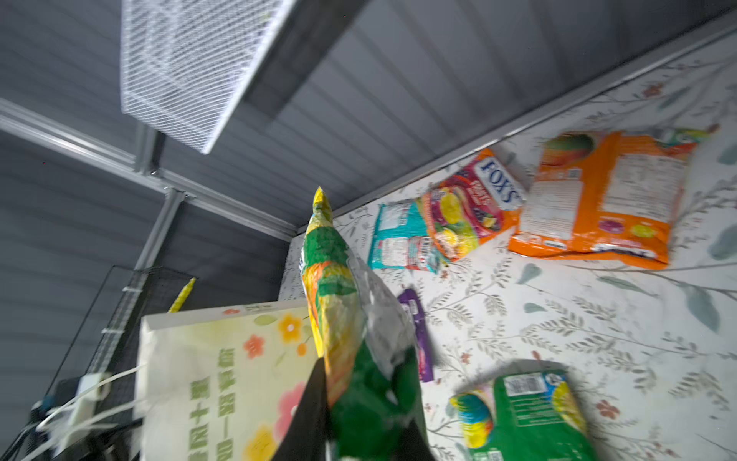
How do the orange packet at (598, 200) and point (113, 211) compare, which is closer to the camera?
The orange packet at (598, 200).
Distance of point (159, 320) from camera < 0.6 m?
Yes.
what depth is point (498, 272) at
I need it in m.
Approx. 0.355 m.
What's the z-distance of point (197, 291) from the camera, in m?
Approx. 0.737 m.
